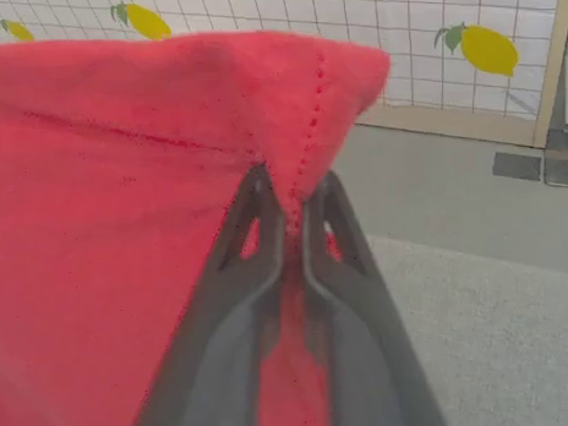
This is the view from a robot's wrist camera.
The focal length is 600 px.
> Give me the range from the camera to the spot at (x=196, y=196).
5.2 in.
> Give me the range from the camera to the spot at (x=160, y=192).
5.3 in.
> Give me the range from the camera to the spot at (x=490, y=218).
36.6 in.
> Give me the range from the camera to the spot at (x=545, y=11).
30.9 in.
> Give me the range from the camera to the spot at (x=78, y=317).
6.2 in.
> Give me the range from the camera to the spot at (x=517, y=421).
17.0 in.
